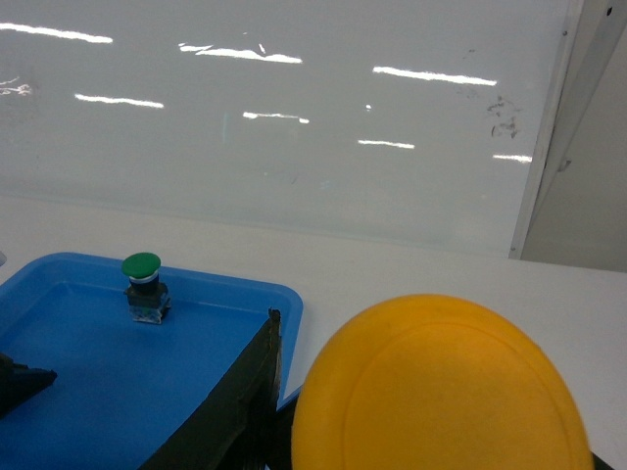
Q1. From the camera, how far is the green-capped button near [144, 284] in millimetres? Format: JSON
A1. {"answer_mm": 405}

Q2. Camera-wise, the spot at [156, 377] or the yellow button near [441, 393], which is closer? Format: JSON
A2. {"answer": "yellow button near [441, 393]"}

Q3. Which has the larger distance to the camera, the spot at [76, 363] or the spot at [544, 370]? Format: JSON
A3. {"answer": "spot at [76, 363]"}

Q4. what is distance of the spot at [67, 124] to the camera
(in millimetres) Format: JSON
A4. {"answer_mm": 625}

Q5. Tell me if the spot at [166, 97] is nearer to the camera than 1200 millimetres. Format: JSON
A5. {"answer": true}

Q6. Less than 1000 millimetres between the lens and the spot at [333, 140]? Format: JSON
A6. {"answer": true}

